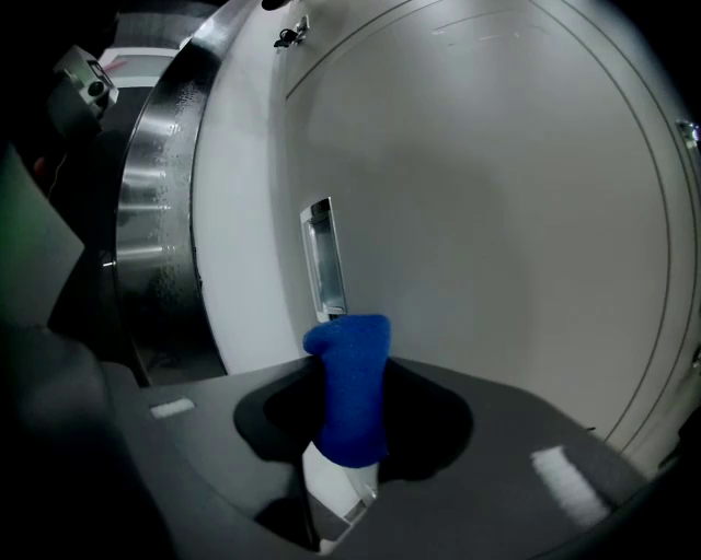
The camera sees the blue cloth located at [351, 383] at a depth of 7.4 centimeters.
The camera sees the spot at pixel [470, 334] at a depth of 7.1 centimeters.
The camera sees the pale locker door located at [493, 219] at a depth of 5.8 centimeters.
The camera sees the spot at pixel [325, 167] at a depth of 11.8 centimeters.
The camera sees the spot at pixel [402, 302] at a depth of 9.5 centimeters.
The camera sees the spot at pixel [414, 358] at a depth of 9.5 centimeters.
